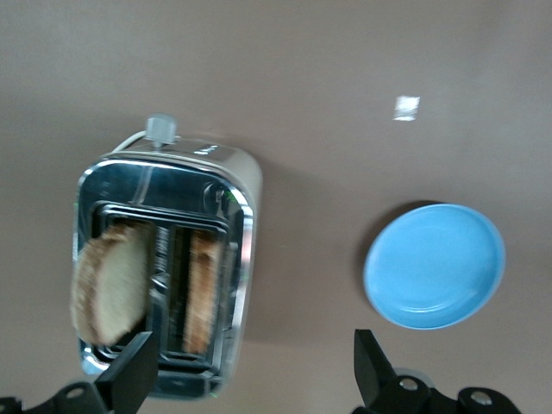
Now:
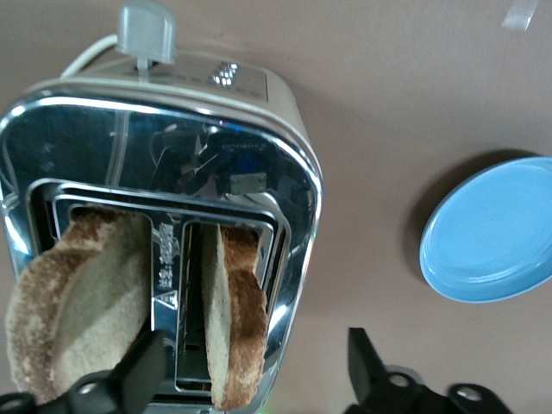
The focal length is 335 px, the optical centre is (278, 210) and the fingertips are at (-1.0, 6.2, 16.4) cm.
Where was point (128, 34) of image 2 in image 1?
[151, 130]
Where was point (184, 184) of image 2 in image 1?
[174, 204]
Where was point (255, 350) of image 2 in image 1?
[208, 295]
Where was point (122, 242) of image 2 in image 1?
[138, 241]
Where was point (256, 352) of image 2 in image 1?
[208, 296]
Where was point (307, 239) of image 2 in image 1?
[243, 238]
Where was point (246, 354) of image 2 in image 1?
[202, 297]
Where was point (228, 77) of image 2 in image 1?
[208, 152]
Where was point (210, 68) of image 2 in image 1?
[197, 147]
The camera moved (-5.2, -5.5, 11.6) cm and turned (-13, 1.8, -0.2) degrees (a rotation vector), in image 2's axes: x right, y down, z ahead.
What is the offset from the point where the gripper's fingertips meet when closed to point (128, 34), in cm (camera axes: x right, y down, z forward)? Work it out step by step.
Same point in image 1: (151, 130)
Lens distortion: small
With the camera's turn undone = (151, 130) rotated by (13, -1.8, 0.2) degrees = (128, 41)
Disparity in y = 41 - 34 = 7 px, too small to triangulate
Estimated depth: about 16.2 cm
Right of the camera = (x - centre x) * depth / focal length = (128 - 278) * 16.2 / 335 = -7.3 cm
Down from the camera = (y - centre y) * depth / focal length = (34 - 210) * 16.2 / 335 = -8.5 cm
From the fingertips = (right, down, depth) - fingertips = (-7.3, -8.5, 16.2) - (-1.0, 6.2, 16.4) = (-6.3, -14.7, -0.2) cm
If I closed now, would that point be between the fingertips? no
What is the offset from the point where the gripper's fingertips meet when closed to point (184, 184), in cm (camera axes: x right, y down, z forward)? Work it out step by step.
Same point in image 1: (174, 204)
Lens distortion: small
With the camera's turn undone = (174, 204) rotated by (13, -1.8, 0.2) degrees = (159, 125)
Disparity in y = 125 - 184 = -59 px
Pixels from centre = 125 - 210 = -85 px
Depth = (focal length * move down - pixels from centre * move ahead) / disparity = (335 * (-5.5) - (-85) * 11.6) / (-59) = (-1842.5 - (-986)) / (-59) = -856.5 / (-59) = 14.5 cm
Right of the camera = (x - centre x) * depth / focal length = (184 - 278) * 14.5 / 335 = -4.1 cm
Down from the camera = (y - centre y) * depth / focal length = (184 - 210) * 14.5 / 335 = -1.1 cm
From the fingertips = (right, down, depth) - fingertips = (-4.1, -1.1, 14.5) - (-1.0, 6.2, 16.4) = (-3.1, -7.3, -1.9) cm
If I closed now, would that point be between the fingertips? no
